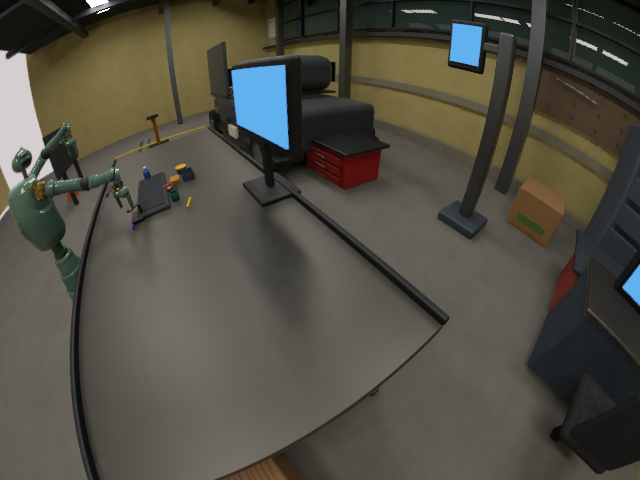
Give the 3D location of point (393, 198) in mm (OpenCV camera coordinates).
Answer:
(928, -524, 2997)

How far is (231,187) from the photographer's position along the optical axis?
142.5 centimetres

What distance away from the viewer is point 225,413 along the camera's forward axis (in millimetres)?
516

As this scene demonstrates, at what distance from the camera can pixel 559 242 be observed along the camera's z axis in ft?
7.76

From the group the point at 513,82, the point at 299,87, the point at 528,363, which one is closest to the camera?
the point at 299,87

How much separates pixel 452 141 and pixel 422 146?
2.230 ft

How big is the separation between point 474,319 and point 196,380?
194.6 cm

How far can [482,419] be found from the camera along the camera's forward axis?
105.0 cm

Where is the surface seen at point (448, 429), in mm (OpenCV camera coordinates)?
(786, 1158, 1051)

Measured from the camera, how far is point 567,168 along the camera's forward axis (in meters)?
2.45

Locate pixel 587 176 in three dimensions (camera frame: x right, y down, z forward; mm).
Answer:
(4267, -1013, 2163)

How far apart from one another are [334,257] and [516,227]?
9.950 feet

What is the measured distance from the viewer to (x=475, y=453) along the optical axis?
2.903 feet

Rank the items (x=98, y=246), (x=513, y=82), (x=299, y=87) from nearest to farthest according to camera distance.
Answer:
(x=299, y=87), (x=98, y=246), (x=513, y=82)

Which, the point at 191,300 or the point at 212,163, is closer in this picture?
the point at 191,300

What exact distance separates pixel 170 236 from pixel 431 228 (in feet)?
8.08

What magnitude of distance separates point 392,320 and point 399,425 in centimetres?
94.1

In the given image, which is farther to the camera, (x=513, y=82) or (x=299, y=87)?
(x=513, y=82)

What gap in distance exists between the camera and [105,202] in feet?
4.53

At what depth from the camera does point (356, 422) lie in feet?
3.80

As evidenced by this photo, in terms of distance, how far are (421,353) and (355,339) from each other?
1090 millimetres

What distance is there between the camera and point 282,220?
1.16 m

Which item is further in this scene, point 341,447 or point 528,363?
point 528,363
